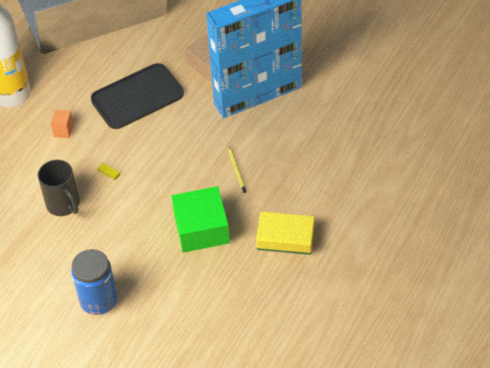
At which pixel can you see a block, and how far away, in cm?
(62,123), 273.7 cm

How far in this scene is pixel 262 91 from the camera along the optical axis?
109.57 inches

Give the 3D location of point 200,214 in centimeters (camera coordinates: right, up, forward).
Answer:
(-9.2, -6.2, 254.5)

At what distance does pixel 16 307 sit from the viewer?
2.502 meters

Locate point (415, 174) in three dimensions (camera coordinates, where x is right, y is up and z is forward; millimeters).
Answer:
(368, 21, 2673)

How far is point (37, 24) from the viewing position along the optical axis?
279.4 cm

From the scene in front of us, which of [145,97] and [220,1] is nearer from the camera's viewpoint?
[145,97]

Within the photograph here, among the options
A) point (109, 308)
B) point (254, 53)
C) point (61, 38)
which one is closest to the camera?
point (109, 308)

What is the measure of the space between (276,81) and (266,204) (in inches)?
12.13

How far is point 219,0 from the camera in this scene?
3.024 m

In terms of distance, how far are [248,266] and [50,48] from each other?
774 millimetres

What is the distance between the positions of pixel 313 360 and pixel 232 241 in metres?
0.329

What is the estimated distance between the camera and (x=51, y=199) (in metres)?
2.595

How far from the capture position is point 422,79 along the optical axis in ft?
9.321

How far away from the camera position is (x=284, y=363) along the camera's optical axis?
2.402 m

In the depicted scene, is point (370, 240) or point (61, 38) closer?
point (370, 240)

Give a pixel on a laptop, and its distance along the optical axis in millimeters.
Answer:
(84,19), 2860 millimeters

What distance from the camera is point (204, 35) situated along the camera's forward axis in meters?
2.884

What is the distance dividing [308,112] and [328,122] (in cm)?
5.5
